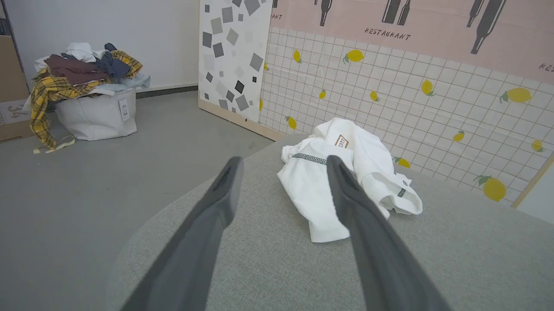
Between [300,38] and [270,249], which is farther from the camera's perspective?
[300,38]

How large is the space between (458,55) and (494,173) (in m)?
0.478

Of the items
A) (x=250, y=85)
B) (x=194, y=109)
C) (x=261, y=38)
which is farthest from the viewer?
(x=194, y=109)

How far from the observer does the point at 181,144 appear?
116.2 centimetres

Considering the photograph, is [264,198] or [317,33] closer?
[264,198]

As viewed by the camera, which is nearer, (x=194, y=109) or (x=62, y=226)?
(x=62, y=226)

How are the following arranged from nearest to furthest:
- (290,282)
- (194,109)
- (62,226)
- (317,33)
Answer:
1. (290,282)
2. (62,226)
3. (317,33)
4. (194,109)

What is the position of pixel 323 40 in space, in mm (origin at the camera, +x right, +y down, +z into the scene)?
(222, -490, 970)

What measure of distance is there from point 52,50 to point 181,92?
0.895 metres

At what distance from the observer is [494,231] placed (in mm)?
326

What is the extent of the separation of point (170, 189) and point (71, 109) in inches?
24.55

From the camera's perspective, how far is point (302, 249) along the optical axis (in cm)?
26.4

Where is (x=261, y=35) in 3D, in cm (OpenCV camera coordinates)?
(-7.4, -59.8, 112.5)

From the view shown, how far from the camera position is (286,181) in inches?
13.27

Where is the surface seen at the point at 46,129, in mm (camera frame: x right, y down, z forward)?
(-1010, -77, 892)

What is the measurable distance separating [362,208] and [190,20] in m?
2.000

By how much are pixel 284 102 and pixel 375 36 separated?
0.533 m

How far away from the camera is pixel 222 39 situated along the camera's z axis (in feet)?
4.169

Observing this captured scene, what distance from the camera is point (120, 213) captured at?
71.7 cm

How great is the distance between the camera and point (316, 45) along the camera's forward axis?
3.260ft

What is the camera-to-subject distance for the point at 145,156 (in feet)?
3.326

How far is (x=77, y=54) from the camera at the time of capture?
85.8 centimetres

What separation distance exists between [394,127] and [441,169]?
0.260m
